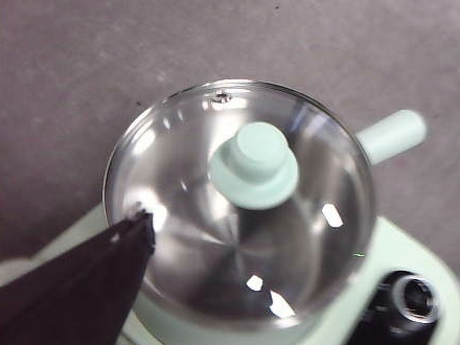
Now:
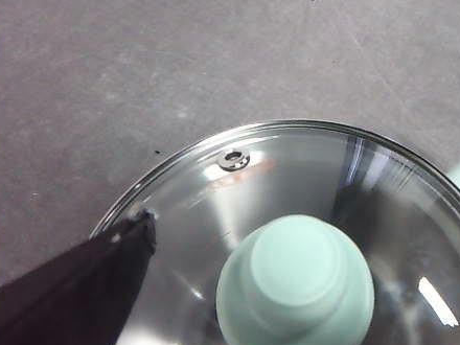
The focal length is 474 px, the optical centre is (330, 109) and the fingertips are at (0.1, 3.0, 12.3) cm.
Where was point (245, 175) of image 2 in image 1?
[227, 110]
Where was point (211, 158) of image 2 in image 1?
[207, 95]
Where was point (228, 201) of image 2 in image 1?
[215, 124]
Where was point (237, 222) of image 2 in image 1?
[220, 138]
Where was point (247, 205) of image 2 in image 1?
[225, 127]
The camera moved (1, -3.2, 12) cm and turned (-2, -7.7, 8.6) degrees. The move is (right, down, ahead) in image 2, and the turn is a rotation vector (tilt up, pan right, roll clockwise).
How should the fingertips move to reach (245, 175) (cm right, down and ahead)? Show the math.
Same point in image 1: (227, 110)
Lens distortion: small
With the camera's turn undone = (227, 110) rotated by (2, 7.7, -8.6) degrees = (292, 104)
Disparity in y = 104 − 175 = -71 px
Pixels from centre = 104 − 109 = -5 px
Depth = (focal length × move down − pixels from centre × move ahead) ÷ disparity = (474 × (-3.2) − (-5) × 12) ÷ (-71) = (-1516.8 − (-60)) ÷ (-71) = -1456.8 ÷ (-71) = 20.5 cm
Right of the camera = (x − centre x) × depth ÷ focal length = (245 − 330) × 20.5 ÷ 474 = -3.7 cm
Down from the camera = (y − centre y) × depth ÷ focal length = (175 − 109) × 20.5 ÷ 474 = 2.9 cm
From the fingertips = (right, down, depth) − fingertips = (-3.7, 2.9, 20.5) − (0.1, 3.0, 12.3) = (-3.8, -0.1, 8.2) cm
If I closed now, would that point be between the fingertips? no
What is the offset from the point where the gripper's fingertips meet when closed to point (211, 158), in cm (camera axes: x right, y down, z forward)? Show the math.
Same point in image 1: (207, 95)
Lens distortion: small
With the camera's turn undone = (207, 95) rotated by (2, 7.7, -8.6) degrees = (271, 92)
Disparity in y = 92 − 158 = -66 px
Pixels from centre = 92 − 109 = -17 px
Depth = (focal length × move down − pixels from centre × move ahead) ÷ disparity = (474 × (-3.2) − (-17) × 12) ÷ (-66) = (-1516.8 − (-204)) ÷ (-66) = -1312.8 ÷ (-66) = 19.9 cm
Right of the camera = (x − centre x) × depth ÷ focal length = (211 − 330) × 19.9 ÷ 474 = -5.0 cm
Down from the camera = (y − centre y) × depth ÷ focal length = (158 − 109) × 19.9 ÷ 474 = 2.1 cm
From the fingertips = (right, down, depth) − fingertips = (-5.0, 2.1, 19.9) − (0.1, 3.0, 12.3) = (-5.1, -0.9, 7.6) cm
If I closed now, would that point be between the fingertips? no
